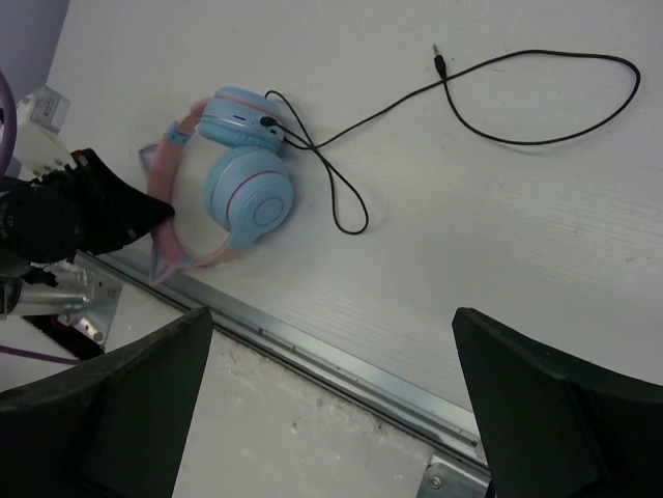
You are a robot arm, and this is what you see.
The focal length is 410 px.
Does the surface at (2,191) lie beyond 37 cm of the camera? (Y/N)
N.
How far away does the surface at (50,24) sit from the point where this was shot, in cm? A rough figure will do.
Measured from the camera, the surface at (50,24) is 67 cm away.
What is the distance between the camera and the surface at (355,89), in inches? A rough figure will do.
The camera is separated from the surface at (355,89) by 16 in.
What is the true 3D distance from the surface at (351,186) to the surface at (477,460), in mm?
The real-world distance between the surface at (351,186) and the surface at (477,460) is approximately 254 mm.
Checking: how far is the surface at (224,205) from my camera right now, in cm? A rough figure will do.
From the lens, the surface at (224,205) is about 37 cm away.
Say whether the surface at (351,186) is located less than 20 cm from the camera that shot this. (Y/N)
N.
